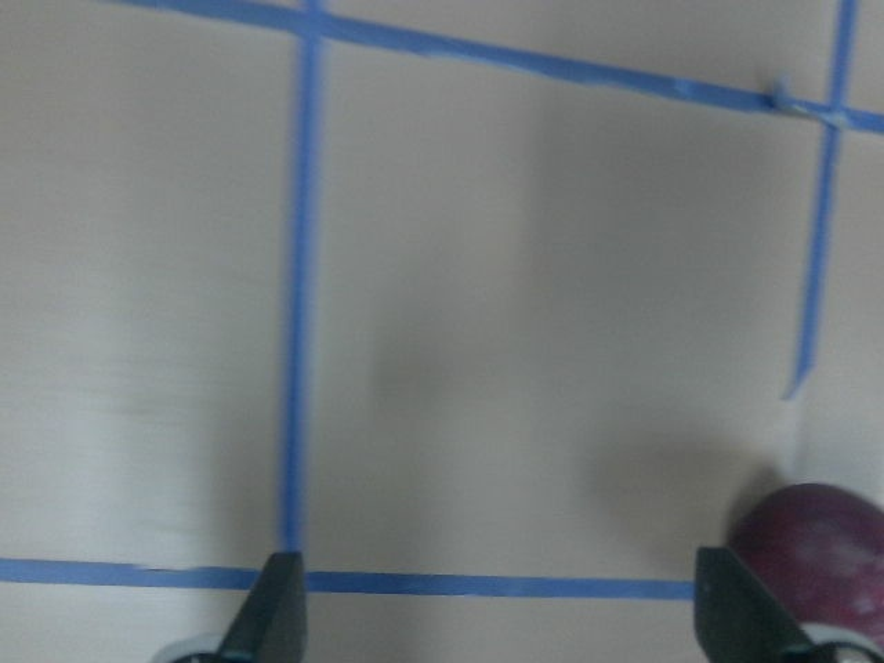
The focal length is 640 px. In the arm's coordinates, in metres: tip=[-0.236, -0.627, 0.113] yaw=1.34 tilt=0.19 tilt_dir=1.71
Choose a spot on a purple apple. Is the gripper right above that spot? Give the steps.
Purple apple: at (811, 539)
Where the gripper would land: (428, 454)
Offset right in the image: about 0.160 m
Offset up in the image: about -0.037 m
Image right, in the arm's axes = (cos(yaw), sin(yaw)) = (cos(1.34), sin(1.34)) = (0.229, 0.973)
Image up, in the arm's axes = (-sin(yaw), cos(yaw)) = (-0.973, 0.229)
Move = offset right * image right + offset up * image up = 0.160 * (0.229, 0.973) + (-0.037) * (-0.973, 0.229) = (0.073, 0.147) m
New position = tip + move = (-0.236, -0.627) + (0.073, 0.147) = (-0.163, -0.480) m
Length of the move = sqrt(0.073^2 + 0.147^2) = 0.164 m
Lined up (within 0.02 m)? 0.164 >= 0.02, so no
